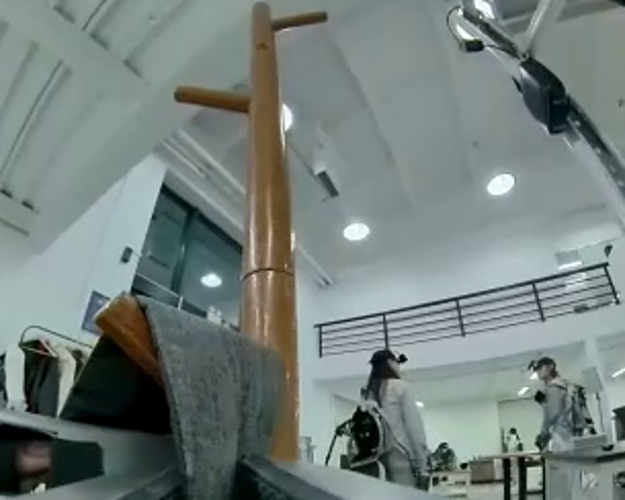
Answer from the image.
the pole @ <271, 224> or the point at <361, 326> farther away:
The point at <361, 326>
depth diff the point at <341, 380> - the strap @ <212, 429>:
5.58 m
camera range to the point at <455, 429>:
5.14 m
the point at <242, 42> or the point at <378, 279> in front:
The point at <242, 42>
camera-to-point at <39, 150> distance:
1.71 m
